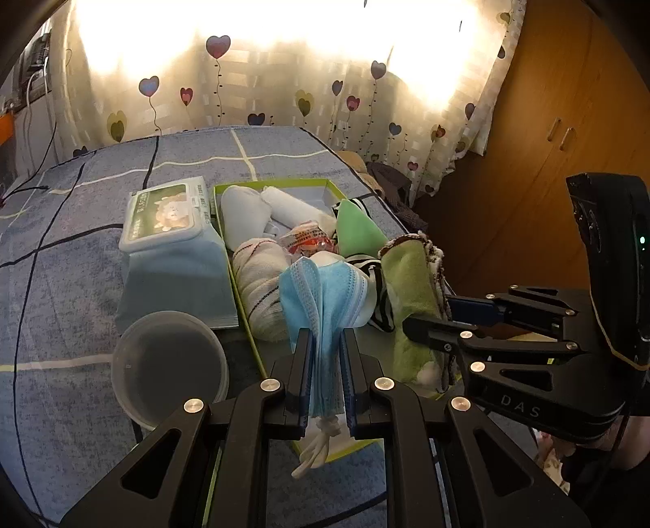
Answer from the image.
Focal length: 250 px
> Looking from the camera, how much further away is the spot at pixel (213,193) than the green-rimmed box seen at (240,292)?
6.3 centimetres.
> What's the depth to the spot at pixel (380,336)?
21.3 centimetres.
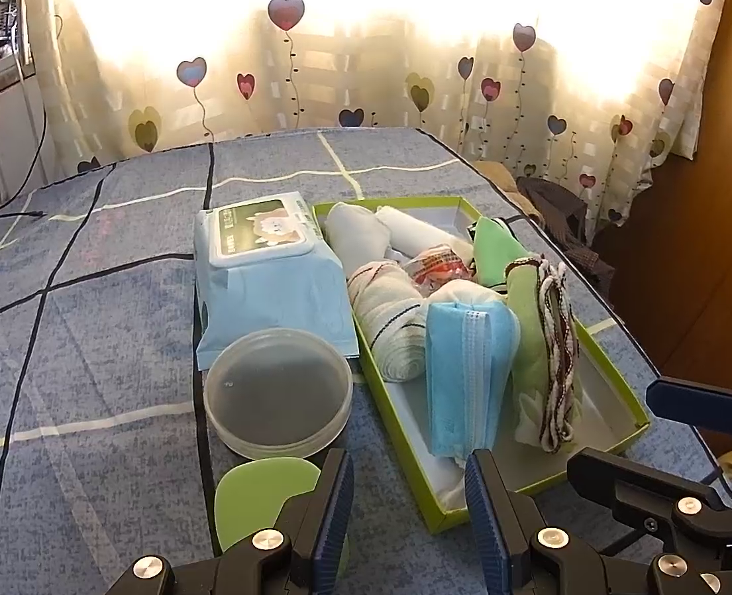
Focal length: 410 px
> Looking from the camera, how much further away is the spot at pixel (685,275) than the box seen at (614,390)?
53.7 centimetres.
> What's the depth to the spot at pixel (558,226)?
81.4 centimetres.
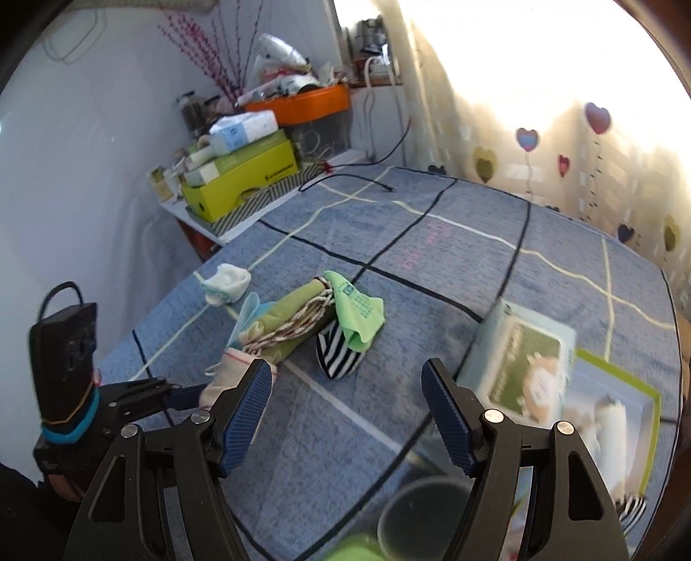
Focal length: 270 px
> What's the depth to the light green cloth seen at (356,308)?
26.3 centimetres.
